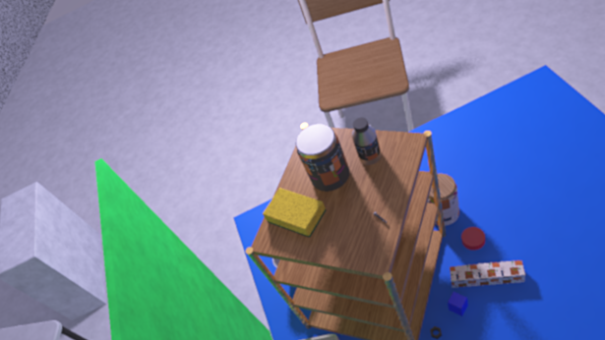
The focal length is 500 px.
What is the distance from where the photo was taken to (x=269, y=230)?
1031 mm

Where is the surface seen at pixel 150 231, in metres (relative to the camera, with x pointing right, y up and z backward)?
(-0.433, -0.175, -1.412)

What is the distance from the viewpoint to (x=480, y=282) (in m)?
1.24

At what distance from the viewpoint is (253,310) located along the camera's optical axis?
2.37m

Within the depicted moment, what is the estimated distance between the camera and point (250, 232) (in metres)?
1.59

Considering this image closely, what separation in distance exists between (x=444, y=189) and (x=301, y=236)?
49.4 cm

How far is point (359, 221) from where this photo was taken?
97.7 cm

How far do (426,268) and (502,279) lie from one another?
7.47 inches

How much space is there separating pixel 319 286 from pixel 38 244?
70.95 inches

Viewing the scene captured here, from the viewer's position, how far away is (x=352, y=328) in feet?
4.17

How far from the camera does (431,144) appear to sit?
1081mm

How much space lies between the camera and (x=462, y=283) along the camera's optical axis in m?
1.25

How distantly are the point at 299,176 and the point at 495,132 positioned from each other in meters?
0.76

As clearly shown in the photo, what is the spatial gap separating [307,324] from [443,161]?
0.65 meters

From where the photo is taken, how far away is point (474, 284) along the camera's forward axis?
1254 millimetres

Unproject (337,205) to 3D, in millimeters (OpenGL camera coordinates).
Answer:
(73, -74, -1017)

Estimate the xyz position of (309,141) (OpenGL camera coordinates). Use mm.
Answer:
(14, 56, -980)
